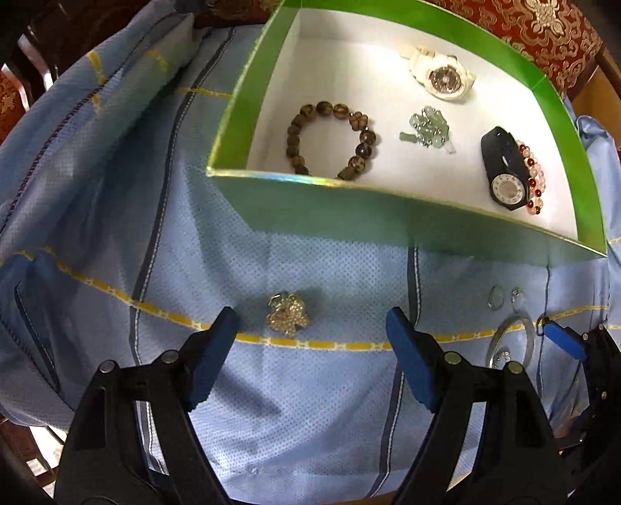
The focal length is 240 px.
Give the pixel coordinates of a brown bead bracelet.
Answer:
[332,142]

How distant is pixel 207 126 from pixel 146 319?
128 mm

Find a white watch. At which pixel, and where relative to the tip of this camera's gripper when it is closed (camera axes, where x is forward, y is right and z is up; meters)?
[443,76], offset (0.007, 0.112, 0.177)

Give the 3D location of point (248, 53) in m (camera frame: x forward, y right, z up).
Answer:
(0.153, -0.054, 0.170)

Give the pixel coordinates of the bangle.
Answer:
(512,342)

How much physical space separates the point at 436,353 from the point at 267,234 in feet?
0.338

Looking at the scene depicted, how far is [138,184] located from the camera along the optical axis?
130 mm

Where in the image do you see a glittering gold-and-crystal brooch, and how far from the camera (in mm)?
(287, 319), 115 mm

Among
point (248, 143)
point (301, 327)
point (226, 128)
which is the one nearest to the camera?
point (226, 128)

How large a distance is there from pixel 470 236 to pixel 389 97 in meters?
0.129

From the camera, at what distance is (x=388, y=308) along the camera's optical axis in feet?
0.423

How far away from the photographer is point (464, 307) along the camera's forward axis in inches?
5.16

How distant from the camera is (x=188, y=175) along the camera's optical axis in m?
0.130

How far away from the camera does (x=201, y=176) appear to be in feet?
0.430

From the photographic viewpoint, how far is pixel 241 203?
0.284ft

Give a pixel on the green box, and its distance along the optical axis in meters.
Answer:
(349,210), 0.082 meters

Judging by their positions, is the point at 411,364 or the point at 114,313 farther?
the point at 114,313

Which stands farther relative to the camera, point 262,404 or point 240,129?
point 262,404

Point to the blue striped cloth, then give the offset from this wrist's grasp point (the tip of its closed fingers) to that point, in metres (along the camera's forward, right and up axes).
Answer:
[311, 408], offset (-0.019, 0.001, -0.056)

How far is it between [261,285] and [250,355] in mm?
40

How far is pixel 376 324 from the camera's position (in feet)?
0.415

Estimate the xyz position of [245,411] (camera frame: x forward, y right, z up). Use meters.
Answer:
(0.107, -0.037, -0.093)

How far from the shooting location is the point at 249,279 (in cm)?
12.7
